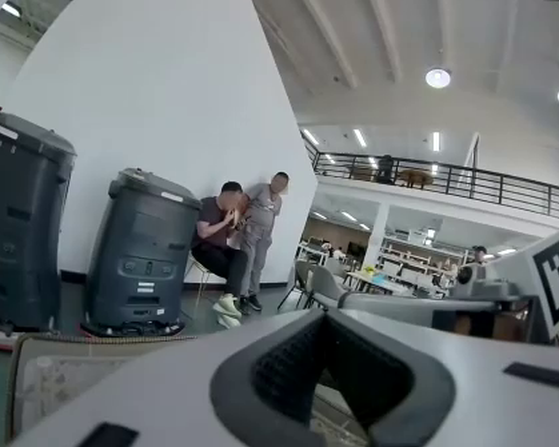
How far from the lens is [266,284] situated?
10.734 feet

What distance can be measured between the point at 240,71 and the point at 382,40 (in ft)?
15.48

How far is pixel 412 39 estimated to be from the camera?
3232 mm

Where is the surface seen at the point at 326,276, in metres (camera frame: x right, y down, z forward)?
(0.461, 0.546, 1.969)

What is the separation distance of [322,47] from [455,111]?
171.04 inches

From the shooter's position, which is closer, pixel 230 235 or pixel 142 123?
pixel 142 123

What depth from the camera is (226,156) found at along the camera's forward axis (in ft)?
7.23

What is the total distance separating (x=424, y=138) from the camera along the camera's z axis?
523.8 cm

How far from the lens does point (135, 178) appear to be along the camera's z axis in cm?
102.9

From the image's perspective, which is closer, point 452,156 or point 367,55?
point 367,55

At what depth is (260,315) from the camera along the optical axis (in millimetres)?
2325

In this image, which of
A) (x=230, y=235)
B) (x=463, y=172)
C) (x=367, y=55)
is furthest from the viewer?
(x=367, y=55)

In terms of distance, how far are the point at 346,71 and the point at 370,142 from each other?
274.7 cm

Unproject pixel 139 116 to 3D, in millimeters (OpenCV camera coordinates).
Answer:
(-1240, -885, 1483)

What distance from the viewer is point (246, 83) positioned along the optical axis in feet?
6.84

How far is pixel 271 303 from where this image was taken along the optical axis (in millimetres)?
2759

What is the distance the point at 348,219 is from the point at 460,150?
461.2 cm
